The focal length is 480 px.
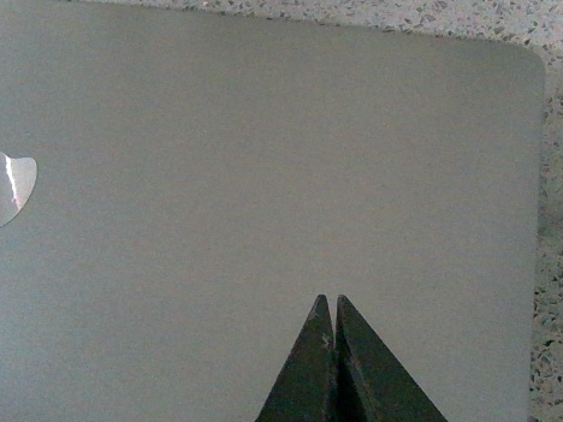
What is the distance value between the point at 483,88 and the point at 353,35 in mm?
52

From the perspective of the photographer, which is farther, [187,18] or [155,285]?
[187,18]

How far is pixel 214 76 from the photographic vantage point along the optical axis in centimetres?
18.8

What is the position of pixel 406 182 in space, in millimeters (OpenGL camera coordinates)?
(41, 10, -159)

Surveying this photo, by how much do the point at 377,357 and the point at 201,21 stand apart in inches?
6.64

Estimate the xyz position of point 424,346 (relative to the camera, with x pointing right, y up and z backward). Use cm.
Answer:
(4.4, -4.2, -14.8)

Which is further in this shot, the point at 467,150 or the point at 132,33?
the point at 132,33

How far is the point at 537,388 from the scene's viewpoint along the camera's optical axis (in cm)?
14.8

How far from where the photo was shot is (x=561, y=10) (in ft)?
0.561

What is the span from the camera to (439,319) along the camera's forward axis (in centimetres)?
14.9

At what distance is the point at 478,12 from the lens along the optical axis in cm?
17.8

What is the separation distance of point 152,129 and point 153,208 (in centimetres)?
3.3

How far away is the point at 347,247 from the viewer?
0.157 metres

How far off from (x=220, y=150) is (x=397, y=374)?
0.119m

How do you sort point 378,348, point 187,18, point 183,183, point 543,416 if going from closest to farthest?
point 378,348 → point 543,416 → point 183,183 → point 187,18

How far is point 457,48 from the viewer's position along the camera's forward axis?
0.172 m

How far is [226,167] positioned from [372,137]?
0.174ft

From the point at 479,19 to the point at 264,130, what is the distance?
0.091 meters

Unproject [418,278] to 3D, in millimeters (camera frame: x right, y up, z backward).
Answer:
(43, -21, -152)

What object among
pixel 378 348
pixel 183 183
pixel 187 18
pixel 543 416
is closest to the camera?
pixel 378 348

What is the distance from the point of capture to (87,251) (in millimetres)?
178

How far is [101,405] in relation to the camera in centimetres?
15.7

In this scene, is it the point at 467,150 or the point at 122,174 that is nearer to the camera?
the point at 467,150
